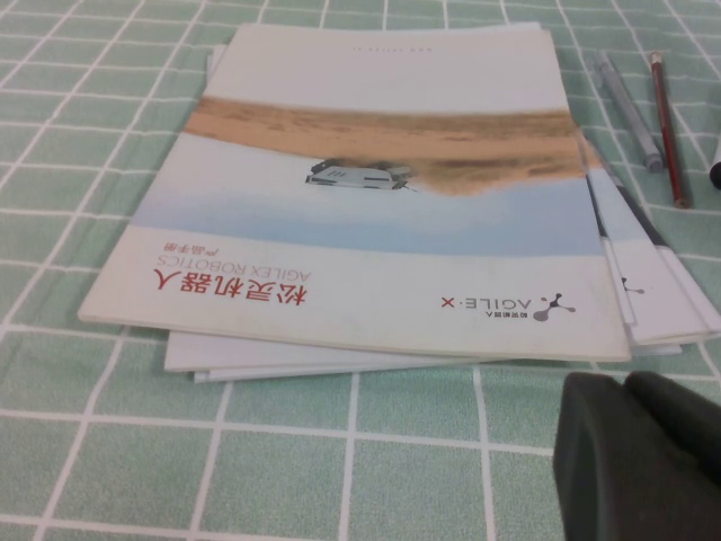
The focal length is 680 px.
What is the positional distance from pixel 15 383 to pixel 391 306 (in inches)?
6.37

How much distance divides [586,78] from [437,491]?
335 millimetres

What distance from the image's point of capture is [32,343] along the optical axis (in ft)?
1.003

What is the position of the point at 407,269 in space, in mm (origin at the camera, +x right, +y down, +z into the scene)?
(21, -3, 320)

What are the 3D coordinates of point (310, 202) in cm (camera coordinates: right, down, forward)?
(-2.8, -4.0, 36.6)

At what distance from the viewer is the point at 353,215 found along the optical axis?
0.356m

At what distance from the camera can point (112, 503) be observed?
0.803 ft

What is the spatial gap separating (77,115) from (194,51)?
110mm

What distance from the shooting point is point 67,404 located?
28.0 cm

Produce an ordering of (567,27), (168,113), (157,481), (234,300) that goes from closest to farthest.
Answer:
(157,481), (234,300), (168,113), (567,27)

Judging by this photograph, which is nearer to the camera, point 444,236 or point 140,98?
point 444,236

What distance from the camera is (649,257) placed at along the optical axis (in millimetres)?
319

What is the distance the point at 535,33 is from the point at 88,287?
358 millimetres

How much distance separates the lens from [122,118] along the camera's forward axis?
0.447m

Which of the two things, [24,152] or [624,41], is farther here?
[624,41]

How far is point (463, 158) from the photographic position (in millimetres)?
390

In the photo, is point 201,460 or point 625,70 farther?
point 625,70

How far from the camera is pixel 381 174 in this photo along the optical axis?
383 millimetres

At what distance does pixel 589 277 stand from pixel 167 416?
0.190 metres

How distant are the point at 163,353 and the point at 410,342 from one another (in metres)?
0.107

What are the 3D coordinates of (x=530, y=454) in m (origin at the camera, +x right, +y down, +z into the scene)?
(0.061, 0.065, 0.253)

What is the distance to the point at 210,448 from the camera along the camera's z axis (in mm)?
260

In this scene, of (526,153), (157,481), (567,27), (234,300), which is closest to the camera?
(157,481)
